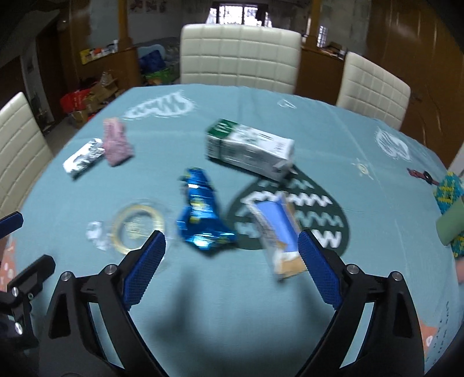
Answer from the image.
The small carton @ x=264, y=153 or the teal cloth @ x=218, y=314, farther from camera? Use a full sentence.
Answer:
Between the small carton @ x=264, y=153 and the teal cloth @ x=218, y=314, the greater distance from the camera belongs to the small carton.
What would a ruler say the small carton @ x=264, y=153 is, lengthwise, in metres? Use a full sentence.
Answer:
The true length of the small carton @ x=264, y=153, not its pixel size, is 0.104 metres.
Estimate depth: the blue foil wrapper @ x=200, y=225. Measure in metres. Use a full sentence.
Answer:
Seen from the camera, the blue foil wrapper @ x=200, y=225 lies at a depth of 0.145 metres.
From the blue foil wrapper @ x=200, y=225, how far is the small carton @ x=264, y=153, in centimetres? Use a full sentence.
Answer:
The blue foil wrapper @ x=200, y=225 and the small carton @ x=264, y=153 are 10.4 centimetres apart.
